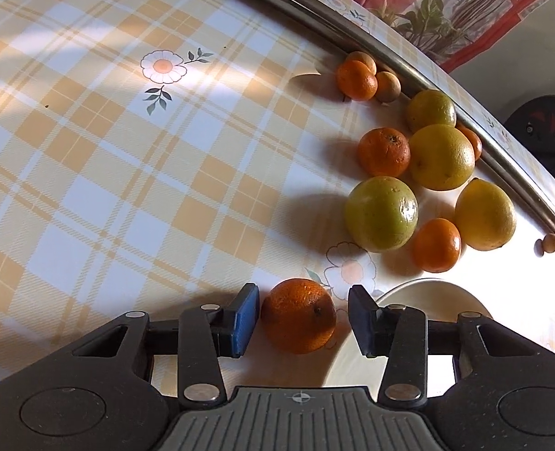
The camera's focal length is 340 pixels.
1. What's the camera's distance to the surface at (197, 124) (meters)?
0.193
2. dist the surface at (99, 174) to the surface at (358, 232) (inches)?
5.8
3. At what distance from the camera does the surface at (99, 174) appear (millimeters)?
158
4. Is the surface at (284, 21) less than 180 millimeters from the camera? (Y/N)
N
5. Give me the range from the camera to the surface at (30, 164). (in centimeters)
14.1
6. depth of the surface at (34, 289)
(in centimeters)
12.7
